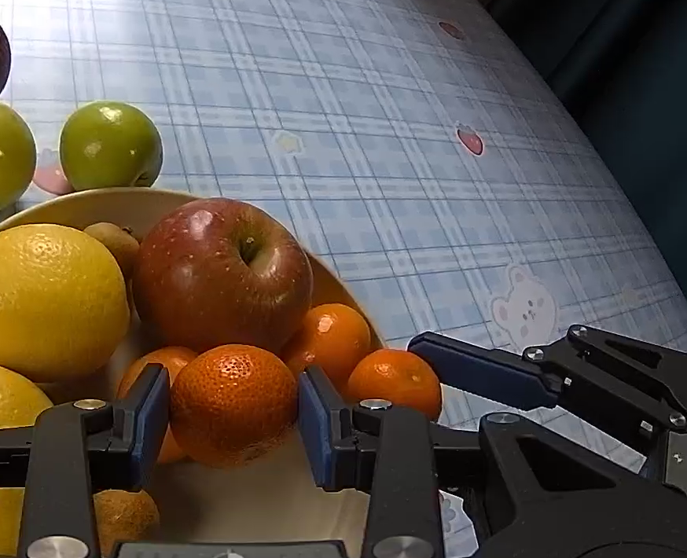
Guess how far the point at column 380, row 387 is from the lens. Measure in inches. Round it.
8
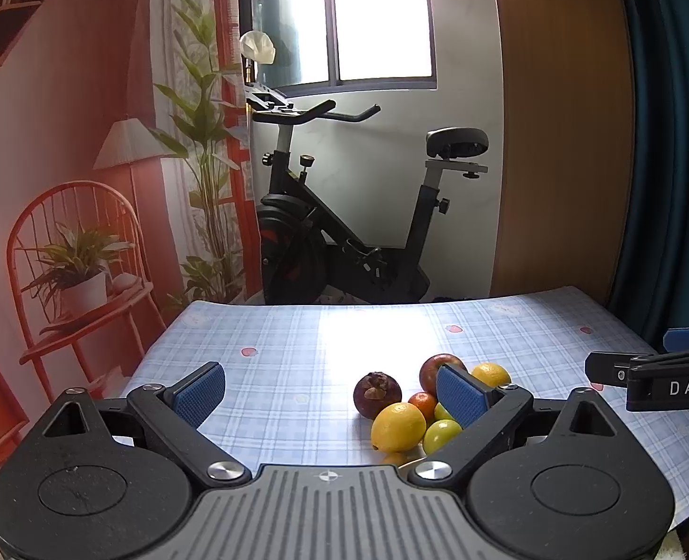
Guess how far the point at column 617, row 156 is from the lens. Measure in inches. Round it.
22
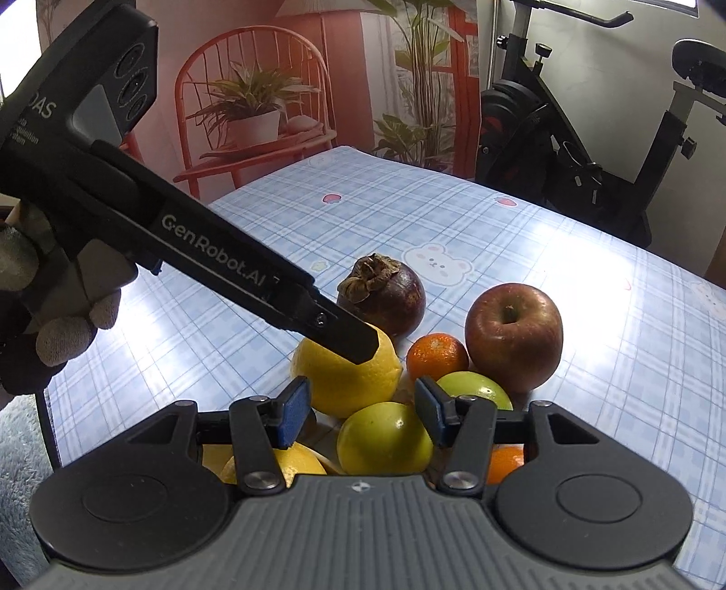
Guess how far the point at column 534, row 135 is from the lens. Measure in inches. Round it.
34
